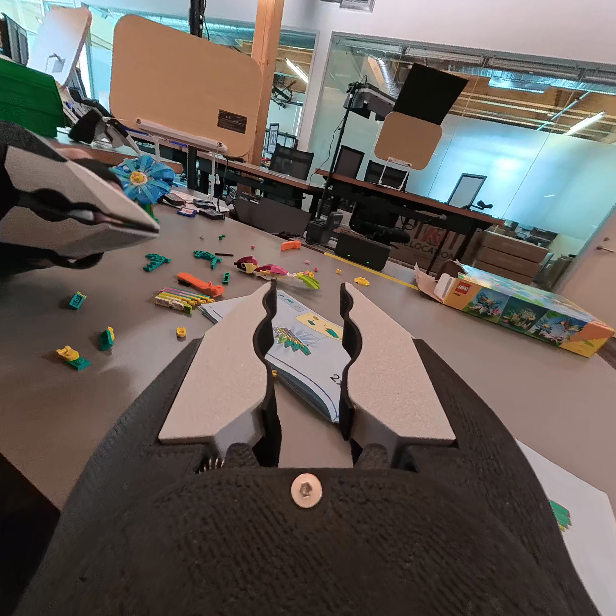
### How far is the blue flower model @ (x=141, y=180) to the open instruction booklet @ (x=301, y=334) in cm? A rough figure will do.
44 centimetres

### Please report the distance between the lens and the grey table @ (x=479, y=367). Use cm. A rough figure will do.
34 centimetres

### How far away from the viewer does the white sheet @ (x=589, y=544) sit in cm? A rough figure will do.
17 centimetres

